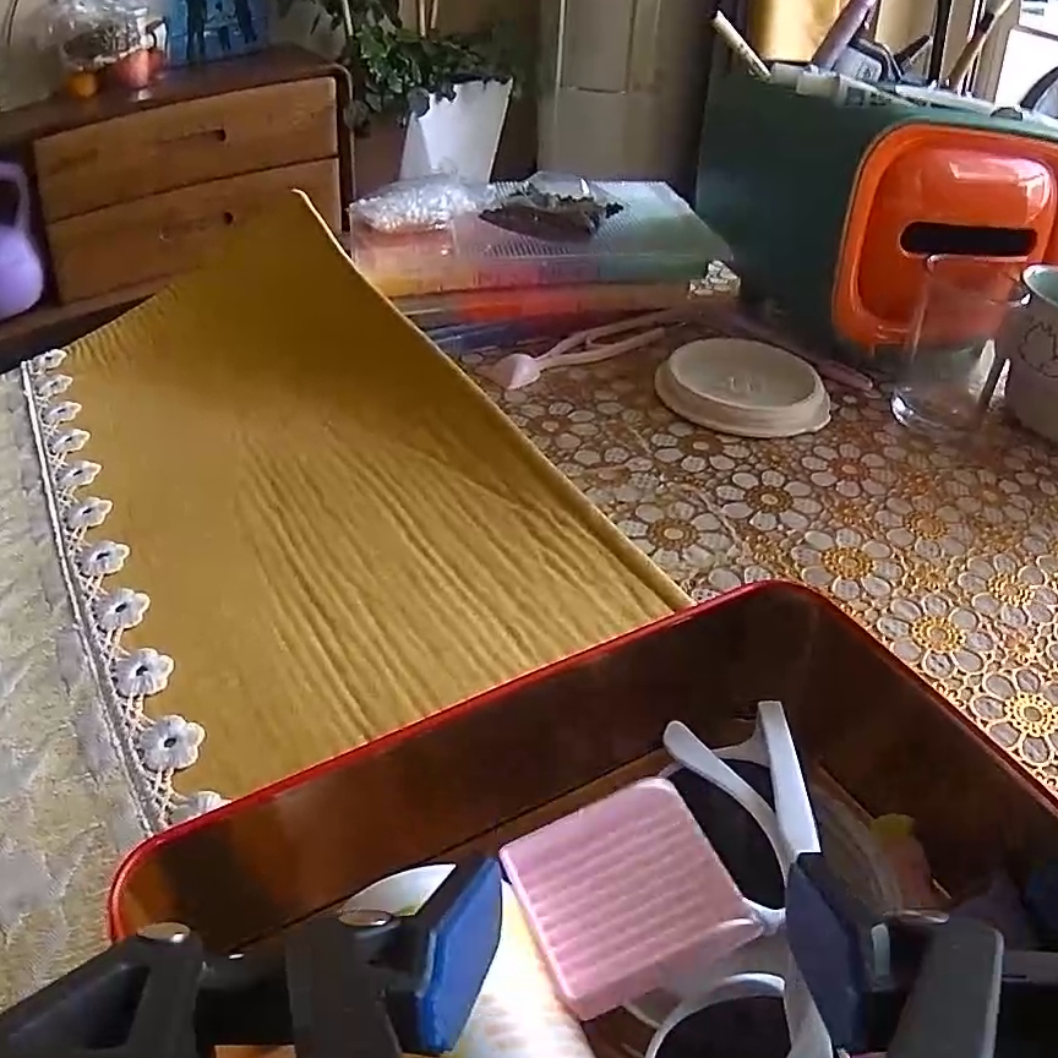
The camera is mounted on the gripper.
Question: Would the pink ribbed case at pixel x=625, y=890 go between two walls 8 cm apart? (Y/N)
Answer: Y.

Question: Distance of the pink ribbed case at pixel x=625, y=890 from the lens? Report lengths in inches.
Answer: Its depth is about 7.2 in.

